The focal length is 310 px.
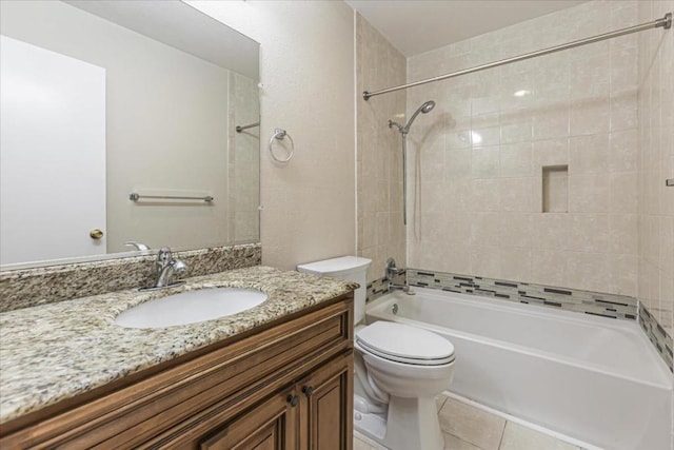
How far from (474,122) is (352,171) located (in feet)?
3.44

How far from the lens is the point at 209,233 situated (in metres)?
1.23

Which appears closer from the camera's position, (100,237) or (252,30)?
(100,237)

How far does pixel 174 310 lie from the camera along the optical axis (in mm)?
953

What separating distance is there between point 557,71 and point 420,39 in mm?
948

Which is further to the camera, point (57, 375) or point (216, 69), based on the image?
point (216, 69)

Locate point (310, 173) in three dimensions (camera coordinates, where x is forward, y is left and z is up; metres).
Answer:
(1.69, 0.15, 0.28)

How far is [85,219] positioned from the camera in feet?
2.96

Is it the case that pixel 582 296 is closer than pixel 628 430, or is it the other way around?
pixel 628 430

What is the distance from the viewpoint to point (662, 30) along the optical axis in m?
1.37

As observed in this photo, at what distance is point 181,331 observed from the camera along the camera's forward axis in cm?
63

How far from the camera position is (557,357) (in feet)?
4.92

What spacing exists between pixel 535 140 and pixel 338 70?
1.38 meters

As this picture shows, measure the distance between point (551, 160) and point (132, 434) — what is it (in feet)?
7.97

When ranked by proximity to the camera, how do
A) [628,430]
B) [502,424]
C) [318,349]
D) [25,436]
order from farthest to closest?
[502,424]
[628,430]
[318,349]
[25,436]

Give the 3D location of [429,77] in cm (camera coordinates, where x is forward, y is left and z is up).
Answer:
(253, -75, 121)

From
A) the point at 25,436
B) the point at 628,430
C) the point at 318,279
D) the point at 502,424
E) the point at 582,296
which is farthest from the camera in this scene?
the point at 582,296

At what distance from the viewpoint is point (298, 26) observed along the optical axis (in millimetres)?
1595

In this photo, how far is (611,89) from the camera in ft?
6.03

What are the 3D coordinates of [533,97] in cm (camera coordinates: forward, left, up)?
(208, -132, 86)

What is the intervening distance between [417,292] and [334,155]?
4.34ft

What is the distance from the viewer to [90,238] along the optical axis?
2.98 feet

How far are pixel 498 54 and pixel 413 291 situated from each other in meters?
1.87
